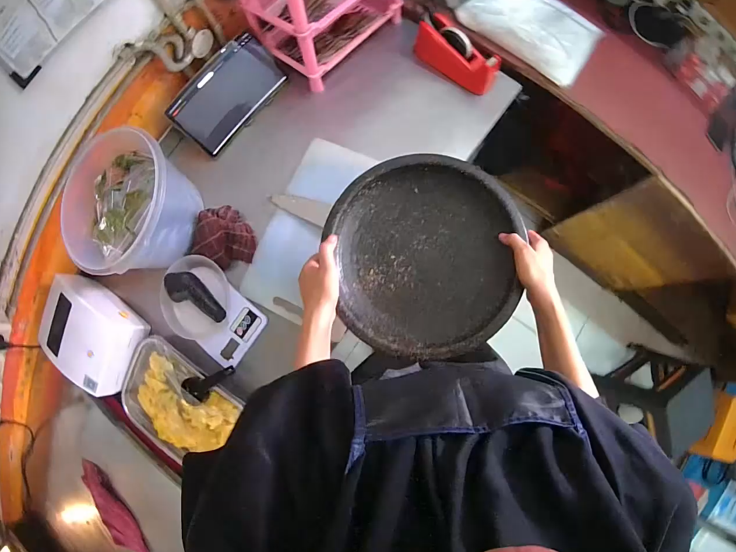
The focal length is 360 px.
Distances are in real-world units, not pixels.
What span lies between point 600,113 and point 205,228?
902 mm

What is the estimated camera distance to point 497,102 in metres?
0.690

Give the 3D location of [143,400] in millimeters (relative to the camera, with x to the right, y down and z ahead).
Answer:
(-494, 271, 634)

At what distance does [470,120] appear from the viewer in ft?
2.267

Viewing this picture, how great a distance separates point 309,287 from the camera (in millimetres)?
490

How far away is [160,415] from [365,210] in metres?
0.601

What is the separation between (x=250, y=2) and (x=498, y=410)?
2.550 feet

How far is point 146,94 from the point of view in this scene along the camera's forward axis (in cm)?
57.2

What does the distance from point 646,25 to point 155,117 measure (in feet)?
4.383

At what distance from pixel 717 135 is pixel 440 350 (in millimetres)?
1090

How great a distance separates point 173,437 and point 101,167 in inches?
22.06

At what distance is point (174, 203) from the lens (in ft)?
1.839

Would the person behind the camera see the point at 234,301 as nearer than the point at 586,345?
Yes

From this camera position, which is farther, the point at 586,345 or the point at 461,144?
the point at 586,345

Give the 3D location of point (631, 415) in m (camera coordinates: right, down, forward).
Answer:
(0.975, 0.545, 1.005)

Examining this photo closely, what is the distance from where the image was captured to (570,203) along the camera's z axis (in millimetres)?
1250

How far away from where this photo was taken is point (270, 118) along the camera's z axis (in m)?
0.710

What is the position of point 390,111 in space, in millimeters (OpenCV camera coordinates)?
(42, -347, 701)

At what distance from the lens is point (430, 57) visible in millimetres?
675

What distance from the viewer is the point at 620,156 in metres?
1.012
